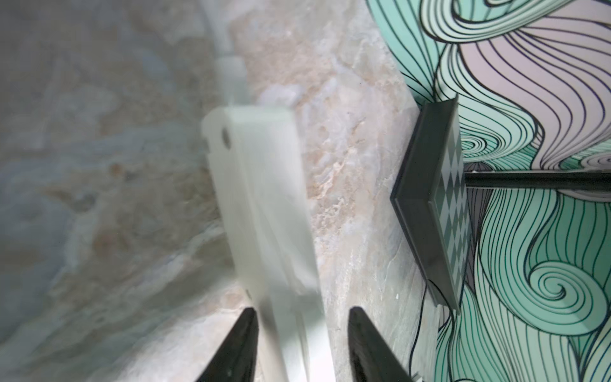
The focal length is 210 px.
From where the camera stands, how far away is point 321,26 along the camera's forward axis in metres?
0.15

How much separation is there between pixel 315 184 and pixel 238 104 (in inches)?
2.86

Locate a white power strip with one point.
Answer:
(262, 198)

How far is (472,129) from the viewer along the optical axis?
0.41m

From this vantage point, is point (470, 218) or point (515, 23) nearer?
point (515, 23)

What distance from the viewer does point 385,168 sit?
24.3 cm

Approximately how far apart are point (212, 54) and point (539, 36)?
338mm

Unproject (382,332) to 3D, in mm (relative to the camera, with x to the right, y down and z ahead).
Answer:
(100, 157, 261)

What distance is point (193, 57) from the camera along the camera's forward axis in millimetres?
94

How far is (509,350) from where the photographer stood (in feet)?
1.54

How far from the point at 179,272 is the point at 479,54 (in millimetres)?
373

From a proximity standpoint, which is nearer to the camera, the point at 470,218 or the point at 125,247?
the point at 125,247

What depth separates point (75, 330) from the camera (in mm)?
73

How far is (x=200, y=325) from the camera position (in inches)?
4.03

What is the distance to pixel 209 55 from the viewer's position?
3.89 inches

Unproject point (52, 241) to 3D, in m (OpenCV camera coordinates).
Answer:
(-0.079, 0.014, 0.068)

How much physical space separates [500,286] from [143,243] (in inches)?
27.47

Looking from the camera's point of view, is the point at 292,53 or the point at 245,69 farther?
the point at 292,53
